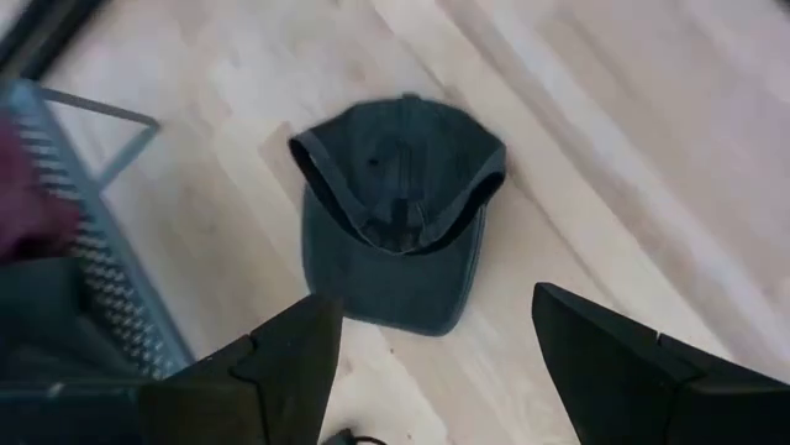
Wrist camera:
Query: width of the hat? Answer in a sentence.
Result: In reality, the hat is 16.0 cm wide.
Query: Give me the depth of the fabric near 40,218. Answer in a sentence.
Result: The fabric near 40,218 appears at a camera distance of 29.1 cm.
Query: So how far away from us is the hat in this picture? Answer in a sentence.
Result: The estimated depth of the hat from the camera is 36.6 cm.
